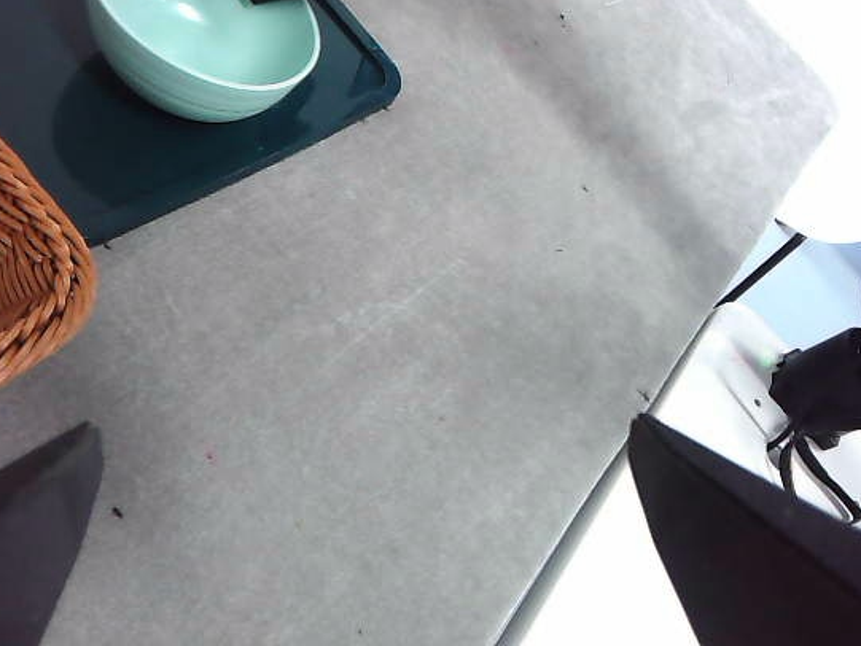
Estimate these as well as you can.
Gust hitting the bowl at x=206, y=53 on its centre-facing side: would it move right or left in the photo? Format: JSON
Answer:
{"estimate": "left"}
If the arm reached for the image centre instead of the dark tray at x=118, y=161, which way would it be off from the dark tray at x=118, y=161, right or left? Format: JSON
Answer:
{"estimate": "right"}
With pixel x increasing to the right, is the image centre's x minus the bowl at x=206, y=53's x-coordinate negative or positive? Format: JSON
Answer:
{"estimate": "positive"}
